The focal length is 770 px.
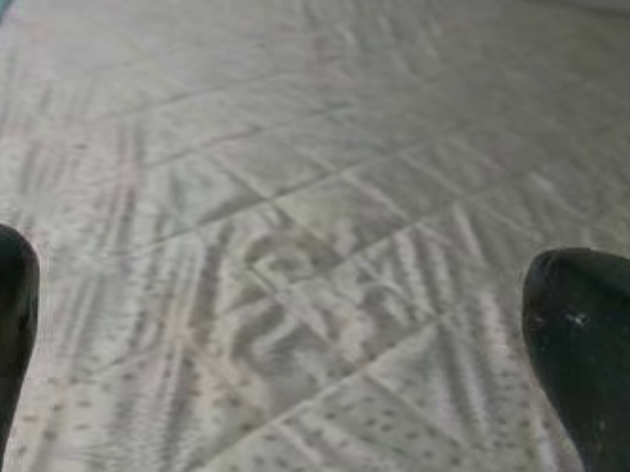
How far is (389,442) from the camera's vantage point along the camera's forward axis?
504mm

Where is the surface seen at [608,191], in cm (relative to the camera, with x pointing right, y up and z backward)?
(31.5, 4.8, -86.5)

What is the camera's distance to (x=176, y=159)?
0.705 m

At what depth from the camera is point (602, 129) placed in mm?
994

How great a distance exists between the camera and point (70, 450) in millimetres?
437

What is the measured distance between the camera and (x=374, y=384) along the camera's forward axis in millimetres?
541

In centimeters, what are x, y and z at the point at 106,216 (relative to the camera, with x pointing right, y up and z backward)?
(-17.0, 1.6, -61.4)

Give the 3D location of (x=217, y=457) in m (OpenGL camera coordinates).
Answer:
(-0.059, -0.133, -0.460)

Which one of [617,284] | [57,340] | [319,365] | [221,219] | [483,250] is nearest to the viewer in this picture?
[617,284]

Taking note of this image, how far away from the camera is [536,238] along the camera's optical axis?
0.747 meters

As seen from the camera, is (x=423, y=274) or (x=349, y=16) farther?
(x=349, y=16)

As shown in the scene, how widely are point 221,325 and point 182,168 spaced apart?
201mm

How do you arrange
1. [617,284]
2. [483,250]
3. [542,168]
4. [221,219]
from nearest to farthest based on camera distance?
1. [617,284]
2. [221,219]
3. [483,250]
4. [542,168]

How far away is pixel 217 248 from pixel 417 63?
0.513 metres

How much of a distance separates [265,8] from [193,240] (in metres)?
0.538

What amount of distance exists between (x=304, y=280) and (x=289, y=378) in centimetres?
10.7

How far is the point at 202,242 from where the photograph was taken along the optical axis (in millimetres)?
618

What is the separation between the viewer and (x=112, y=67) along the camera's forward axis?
0.817 meters

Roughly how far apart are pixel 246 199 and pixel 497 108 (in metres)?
0.418

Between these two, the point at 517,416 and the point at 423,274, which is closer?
the point at 517,416

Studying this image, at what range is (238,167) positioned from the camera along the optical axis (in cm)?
72.1

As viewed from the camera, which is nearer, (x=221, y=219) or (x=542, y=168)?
(x=221, y=219)

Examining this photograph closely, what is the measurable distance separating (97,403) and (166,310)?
3.84 inches
